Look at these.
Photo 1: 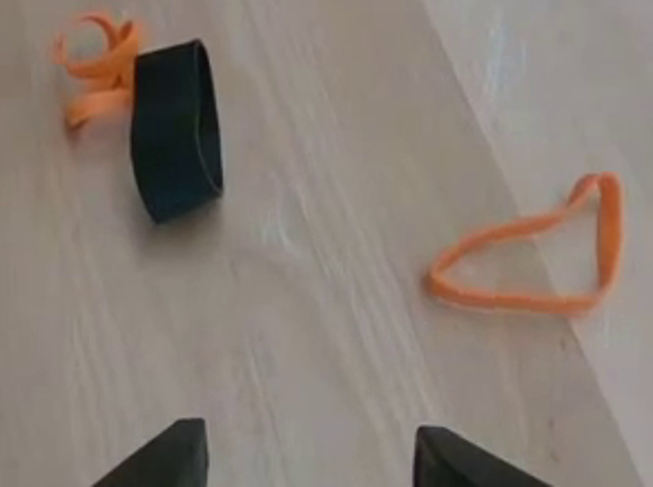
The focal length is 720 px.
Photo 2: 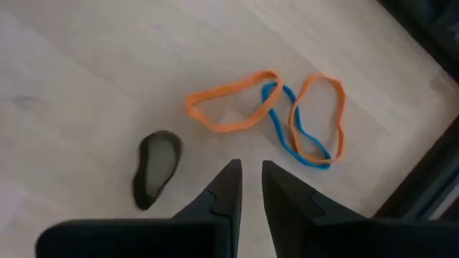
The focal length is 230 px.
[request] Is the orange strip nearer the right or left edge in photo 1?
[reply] right
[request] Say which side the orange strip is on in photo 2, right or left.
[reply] right
